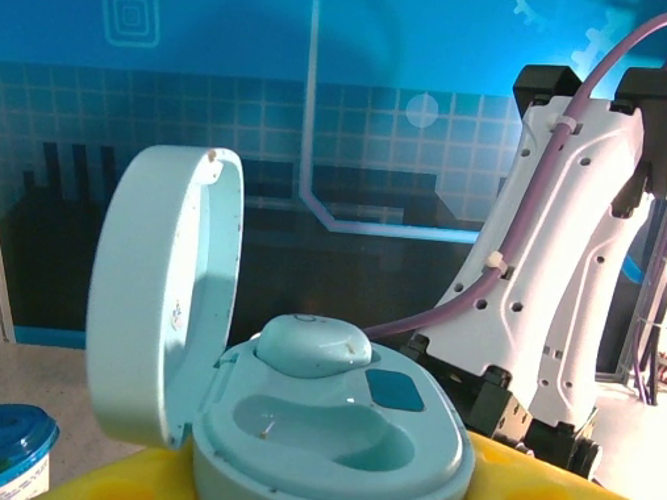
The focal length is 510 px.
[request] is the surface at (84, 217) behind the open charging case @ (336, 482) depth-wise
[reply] Yes.
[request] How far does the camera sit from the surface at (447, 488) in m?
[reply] 0.062 metres.
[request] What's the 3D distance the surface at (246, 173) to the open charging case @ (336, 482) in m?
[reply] 0.708 metres.
